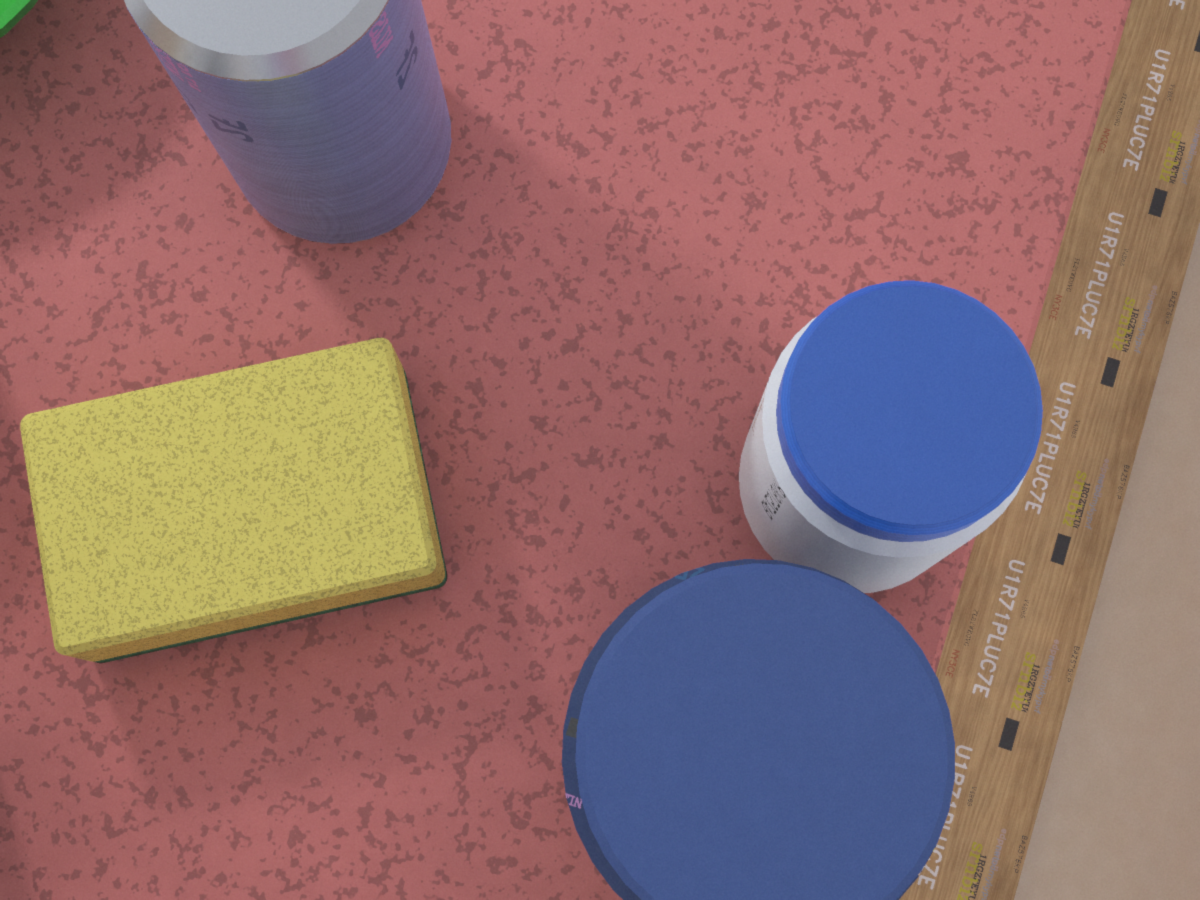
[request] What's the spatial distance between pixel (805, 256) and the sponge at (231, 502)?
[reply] roughly 180 mm
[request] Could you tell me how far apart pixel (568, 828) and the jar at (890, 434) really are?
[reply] roughly 154 mm
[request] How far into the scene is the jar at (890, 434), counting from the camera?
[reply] roughly 367 mm
